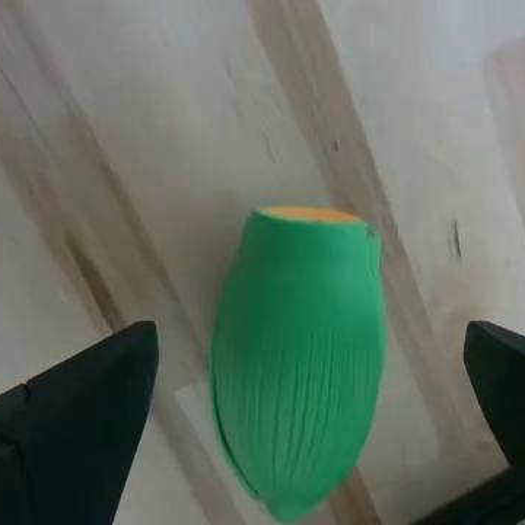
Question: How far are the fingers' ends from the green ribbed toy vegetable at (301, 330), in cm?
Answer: 0.7 centimeters.

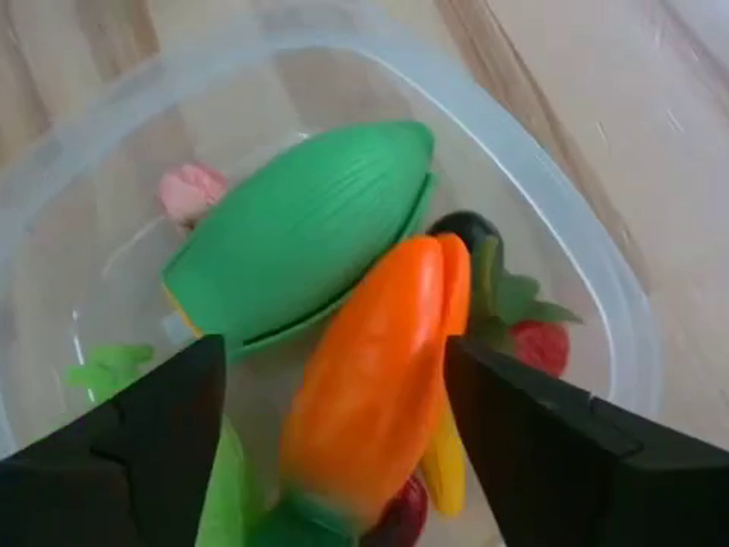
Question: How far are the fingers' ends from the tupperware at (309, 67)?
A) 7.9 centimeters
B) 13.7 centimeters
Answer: B)

